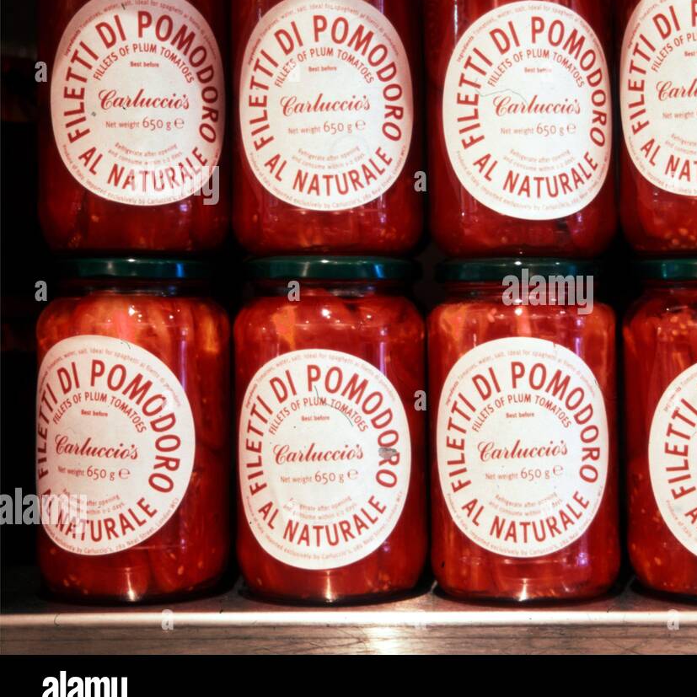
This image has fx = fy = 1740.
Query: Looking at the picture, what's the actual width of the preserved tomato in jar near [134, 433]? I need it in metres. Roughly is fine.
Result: 0.09
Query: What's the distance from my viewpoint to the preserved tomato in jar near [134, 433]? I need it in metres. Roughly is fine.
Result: 0.80
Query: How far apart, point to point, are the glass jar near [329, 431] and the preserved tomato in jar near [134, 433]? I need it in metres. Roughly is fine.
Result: 0.09
